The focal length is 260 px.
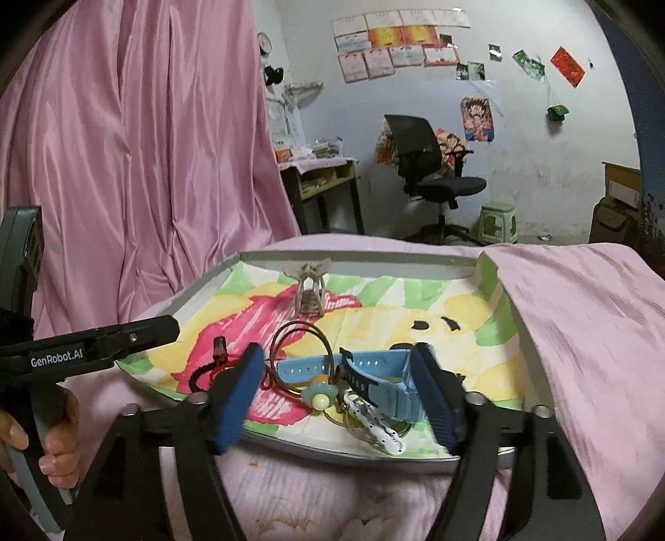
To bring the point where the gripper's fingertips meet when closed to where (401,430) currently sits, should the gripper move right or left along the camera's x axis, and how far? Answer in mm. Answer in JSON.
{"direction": "right", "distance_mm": 41}

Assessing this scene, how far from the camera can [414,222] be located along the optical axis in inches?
77.87

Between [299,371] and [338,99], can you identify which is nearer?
[299,371]

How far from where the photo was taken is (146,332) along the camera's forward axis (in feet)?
0.401

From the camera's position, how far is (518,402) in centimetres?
13.4

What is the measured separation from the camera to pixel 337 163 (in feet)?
4.359

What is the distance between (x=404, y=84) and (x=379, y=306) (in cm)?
201.8

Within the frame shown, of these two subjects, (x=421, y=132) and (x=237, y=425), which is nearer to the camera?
(x=237, y=425)

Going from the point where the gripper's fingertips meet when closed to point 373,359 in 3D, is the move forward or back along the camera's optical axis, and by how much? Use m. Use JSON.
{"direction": "forward", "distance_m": 0.051}

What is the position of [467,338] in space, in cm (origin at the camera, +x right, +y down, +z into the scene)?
(12.2, 5.3, 20.8)

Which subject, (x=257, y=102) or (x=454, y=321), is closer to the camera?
(x=454, y=321)

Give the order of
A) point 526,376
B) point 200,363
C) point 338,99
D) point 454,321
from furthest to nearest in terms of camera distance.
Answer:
point 338,99 → point 454,321 → point 200,363 → point 526,376

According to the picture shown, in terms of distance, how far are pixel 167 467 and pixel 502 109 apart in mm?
2358

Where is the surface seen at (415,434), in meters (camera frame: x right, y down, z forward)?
(0.051, 0.097, 0.135)

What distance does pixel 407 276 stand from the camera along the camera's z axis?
1.041 feet

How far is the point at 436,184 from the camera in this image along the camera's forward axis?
136.7 centimetres

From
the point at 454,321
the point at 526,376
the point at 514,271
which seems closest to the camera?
the point at 526,376

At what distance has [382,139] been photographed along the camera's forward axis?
5.745 feet

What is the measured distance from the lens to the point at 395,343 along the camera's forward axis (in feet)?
0.715

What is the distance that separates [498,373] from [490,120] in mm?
2090

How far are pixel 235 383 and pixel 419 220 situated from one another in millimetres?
2080

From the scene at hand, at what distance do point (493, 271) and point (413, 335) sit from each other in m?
0.120

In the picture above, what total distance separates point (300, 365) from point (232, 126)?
1078 mm

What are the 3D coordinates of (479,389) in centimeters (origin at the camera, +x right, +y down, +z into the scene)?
(10.8, 8.1, 15.6)

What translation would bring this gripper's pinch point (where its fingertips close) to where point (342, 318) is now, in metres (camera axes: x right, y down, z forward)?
(0.006, 0.002, 0.130)

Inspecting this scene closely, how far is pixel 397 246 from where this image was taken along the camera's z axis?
0.438 meters

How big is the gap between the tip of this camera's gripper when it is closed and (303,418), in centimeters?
6.8
